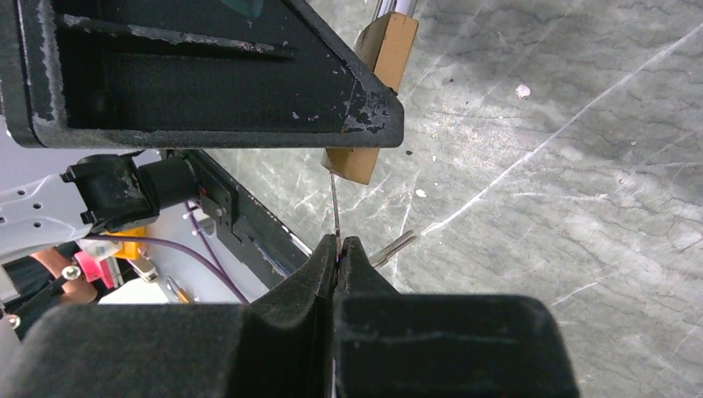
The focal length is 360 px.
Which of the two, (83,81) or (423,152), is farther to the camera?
(423,152)

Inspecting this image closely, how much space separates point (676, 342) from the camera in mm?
177

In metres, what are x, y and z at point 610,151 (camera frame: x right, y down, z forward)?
(0.120, -0.022, 0.169)

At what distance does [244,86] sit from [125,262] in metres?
1.512

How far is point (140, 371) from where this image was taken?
3.0 cm

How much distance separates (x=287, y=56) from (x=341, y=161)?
0.112ft

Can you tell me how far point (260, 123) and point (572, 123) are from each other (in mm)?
156

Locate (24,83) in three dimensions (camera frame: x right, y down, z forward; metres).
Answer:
(-0.062, -0.021, 0.066)

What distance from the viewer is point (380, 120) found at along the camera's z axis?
0.331 ft

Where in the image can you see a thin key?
(335, 207)

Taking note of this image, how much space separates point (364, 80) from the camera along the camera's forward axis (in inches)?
3.86

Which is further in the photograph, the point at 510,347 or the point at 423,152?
the point at 423,152

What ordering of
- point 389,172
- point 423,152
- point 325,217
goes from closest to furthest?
1. point 423,152
2. point 389,172
3. point 325,217

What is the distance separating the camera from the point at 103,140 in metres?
0.073

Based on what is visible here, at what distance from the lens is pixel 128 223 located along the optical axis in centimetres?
42.0

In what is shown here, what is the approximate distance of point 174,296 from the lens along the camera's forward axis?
81.3cm

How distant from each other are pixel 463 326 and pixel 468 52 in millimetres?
197

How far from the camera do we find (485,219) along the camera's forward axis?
226mm
